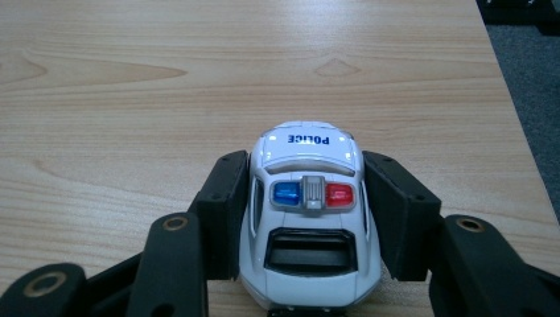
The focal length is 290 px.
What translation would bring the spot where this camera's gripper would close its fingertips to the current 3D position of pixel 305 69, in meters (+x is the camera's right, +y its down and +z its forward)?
(0.004, -0.050, 0.028)

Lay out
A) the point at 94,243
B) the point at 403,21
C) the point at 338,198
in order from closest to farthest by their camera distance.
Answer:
the point at 338,198, the point at 94,243, the point at 403,21

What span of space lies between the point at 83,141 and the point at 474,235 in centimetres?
14.6

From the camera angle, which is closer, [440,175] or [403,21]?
[440,175]

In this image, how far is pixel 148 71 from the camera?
14.3cm

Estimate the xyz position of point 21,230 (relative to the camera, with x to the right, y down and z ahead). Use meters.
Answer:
(-0.100, 0.028, 0.110)

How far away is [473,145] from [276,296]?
0.106m

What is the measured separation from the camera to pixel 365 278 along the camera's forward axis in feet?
0.207

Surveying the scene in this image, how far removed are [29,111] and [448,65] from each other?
0.661 ft

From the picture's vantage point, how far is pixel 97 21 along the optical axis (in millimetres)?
160

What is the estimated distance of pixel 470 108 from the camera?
12.8 centimetres

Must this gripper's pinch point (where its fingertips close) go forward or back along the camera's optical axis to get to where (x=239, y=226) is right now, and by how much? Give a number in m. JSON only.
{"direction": "back", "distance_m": 0.035}

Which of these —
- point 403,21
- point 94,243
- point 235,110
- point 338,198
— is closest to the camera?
point 338,198

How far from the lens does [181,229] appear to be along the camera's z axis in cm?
6.4

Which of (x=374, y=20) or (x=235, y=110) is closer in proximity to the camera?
(x=235, y=110)

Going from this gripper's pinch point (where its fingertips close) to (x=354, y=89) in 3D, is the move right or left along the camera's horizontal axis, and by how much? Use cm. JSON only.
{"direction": "right", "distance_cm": 2.6}

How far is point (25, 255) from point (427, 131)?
0.166 metres

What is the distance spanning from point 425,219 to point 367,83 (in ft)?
0.274

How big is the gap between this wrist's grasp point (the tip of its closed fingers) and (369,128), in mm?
38

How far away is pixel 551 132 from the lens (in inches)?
33.00

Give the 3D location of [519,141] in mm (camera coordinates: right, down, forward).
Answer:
(101, -7, 120)

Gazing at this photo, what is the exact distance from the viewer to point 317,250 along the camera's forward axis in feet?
0.213

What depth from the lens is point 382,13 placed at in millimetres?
155

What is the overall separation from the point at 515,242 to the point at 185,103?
0.472 feet

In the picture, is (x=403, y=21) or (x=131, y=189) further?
(x=403, y=21)

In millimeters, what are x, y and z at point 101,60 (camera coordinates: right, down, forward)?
(-92, -51, 147)

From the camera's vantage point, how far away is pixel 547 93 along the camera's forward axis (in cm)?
89.8
